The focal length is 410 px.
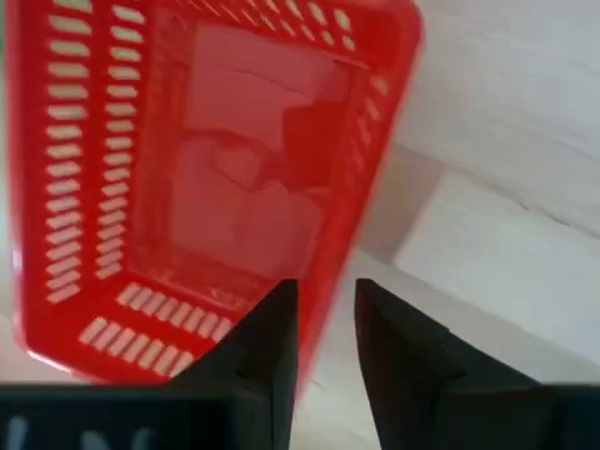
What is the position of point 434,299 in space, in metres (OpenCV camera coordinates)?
(0.056, 0.031, 0.171)

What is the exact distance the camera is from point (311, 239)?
0.17 metres

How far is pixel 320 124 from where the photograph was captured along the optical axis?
0.15 m

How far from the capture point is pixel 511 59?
0.438ft

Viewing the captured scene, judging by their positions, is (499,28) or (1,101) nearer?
(499,28)

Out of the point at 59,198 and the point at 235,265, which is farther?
the point at 235,265

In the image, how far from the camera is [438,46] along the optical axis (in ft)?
0.45

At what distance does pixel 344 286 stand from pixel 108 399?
0.15 meters

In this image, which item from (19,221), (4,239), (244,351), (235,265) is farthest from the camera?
(4,239)

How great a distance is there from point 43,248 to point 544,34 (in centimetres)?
18.3

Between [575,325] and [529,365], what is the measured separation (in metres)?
0.03

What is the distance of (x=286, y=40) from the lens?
0.469ft

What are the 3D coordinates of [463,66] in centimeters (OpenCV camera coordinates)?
(5.6, -5.4, 13.8)

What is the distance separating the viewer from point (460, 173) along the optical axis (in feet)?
0.49

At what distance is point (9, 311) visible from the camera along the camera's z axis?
25.5 centimetres

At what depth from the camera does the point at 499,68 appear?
0.444ft

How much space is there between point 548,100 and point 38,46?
0.16 metres

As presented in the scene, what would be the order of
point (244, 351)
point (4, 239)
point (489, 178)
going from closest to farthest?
point (244, 351), point (489, 178), point (4, 239)

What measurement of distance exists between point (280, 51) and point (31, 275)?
0.12m

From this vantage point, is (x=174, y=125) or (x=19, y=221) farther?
(x=174, y=125)

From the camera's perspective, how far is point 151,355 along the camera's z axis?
0.498 ft

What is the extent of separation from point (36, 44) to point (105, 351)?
10.6 centimetres

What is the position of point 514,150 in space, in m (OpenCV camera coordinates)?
(0.075, -0.026, 0.143)
